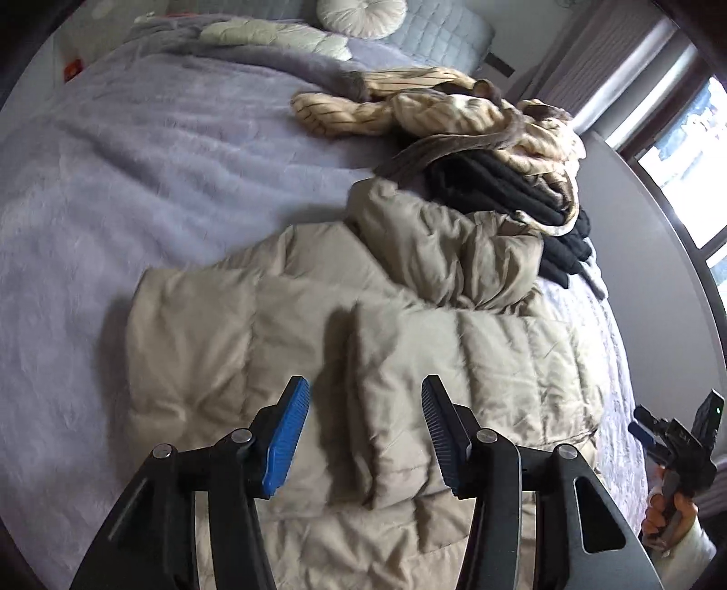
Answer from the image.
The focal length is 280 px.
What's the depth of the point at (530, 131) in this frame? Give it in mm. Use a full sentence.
Seen from the camera, the point at (530, 131) lies at a depth of 350 millimetres.
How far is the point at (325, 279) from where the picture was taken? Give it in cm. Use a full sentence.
Seen from the camera, the point at (325, 279) lies at a depth of 21.4 centimetres.
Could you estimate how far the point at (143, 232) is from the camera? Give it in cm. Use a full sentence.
Along the camera's viewing axis, the point at (143, 232) is 21.3 centimetres out.
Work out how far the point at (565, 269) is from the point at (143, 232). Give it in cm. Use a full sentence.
In the real scene, the point at (565, 269) and the point at (143, 232) are separated by 66.3 centimetres, point to point.
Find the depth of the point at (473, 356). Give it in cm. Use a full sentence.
The range from the camera to the point at (473, 356) is 21.8 centimetres.
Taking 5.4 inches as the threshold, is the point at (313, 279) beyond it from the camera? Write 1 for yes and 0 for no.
1
